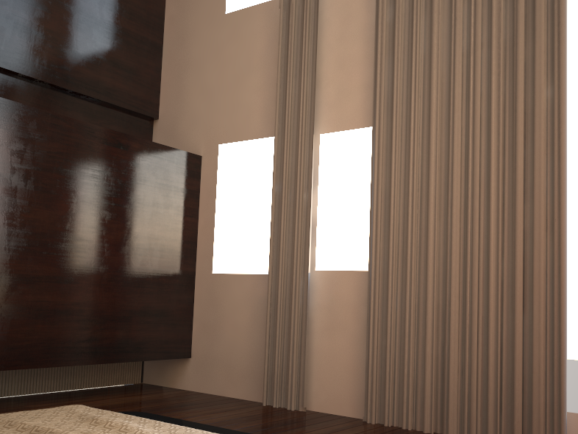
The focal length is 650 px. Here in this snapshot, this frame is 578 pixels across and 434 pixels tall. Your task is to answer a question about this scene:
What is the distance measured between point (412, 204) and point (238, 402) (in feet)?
6.80

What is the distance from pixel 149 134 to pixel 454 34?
3041 mm

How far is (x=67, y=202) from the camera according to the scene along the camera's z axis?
15.2 ft

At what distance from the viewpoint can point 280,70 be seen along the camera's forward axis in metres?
5.35

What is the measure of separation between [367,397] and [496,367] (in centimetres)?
93

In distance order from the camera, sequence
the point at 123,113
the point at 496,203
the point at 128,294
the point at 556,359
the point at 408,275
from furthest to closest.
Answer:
1. the point at 123,113
2. the point at 128,294
3. the point at 408,275
4. the point at 496,203
5. the point at 556,359

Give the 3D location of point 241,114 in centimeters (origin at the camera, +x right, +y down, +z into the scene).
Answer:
(-41, -88, 562)

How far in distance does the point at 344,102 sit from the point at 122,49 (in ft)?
7.25

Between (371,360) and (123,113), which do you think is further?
(123,113)

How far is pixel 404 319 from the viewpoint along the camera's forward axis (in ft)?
14.6

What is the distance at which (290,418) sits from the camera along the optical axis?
448cm

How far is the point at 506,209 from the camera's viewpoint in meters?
4.15

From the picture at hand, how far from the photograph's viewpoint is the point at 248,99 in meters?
5.59

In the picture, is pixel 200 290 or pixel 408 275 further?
pixel 200 290

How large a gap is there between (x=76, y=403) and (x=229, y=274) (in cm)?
158

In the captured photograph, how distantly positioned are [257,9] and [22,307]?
314 cm

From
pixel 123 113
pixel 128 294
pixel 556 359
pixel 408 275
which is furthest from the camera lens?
pixel 123 113

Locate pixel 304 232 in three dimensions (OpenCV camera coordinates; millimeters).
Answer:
(121, 117, 5017)

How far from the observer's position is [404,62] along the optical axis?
4.71 metres

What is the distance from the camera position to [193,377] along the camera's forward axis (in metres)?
5.56

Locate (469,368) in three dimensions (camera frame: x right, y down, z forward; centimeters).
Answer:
(114, 96, 413)

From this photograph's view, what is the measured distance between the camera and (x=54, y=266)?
453 cm

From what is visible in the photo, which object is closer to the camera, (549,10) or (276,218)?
(549,10)
